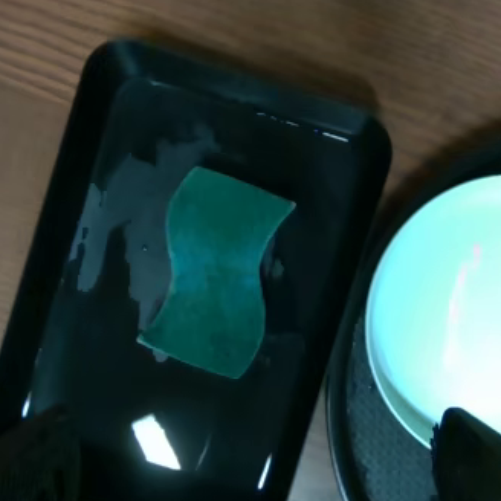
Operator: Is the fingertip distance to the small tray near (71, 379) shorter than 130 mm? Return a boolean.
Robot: False
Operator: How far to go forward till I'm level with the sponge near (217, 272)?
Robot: 19.2 cm.
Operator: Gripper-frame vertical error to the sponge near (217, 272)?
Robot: Down by 6.7 cm.
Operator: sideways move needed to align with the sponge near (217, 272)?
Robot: Left by 2.3 cm.
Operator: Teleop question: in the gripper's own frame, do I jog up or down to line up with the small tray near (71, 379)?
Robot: Down.
